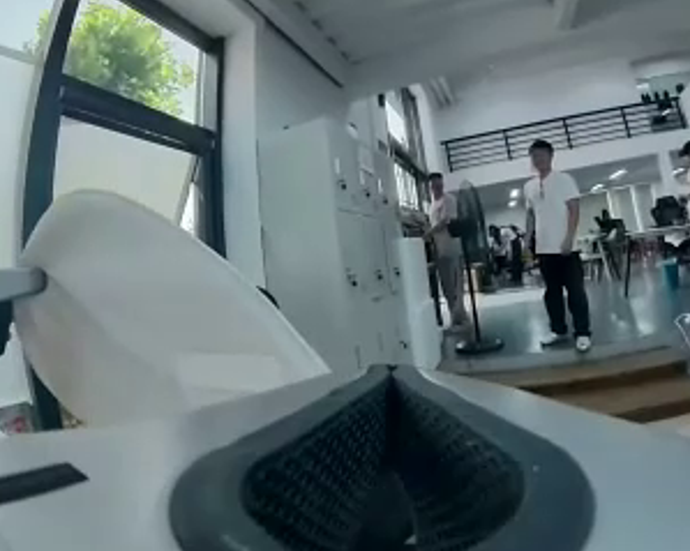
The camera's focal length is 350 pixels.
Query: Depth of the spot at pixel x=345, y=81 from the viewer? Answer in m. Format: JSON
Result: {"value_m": 2.72}
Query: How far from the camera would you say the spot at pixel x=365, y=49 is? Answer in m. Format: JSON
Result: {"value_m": 2.51}
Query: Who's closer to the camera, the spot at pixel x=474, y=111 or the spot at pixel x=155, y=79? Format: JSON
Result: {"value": "spot at pixel x=155, y=79"}
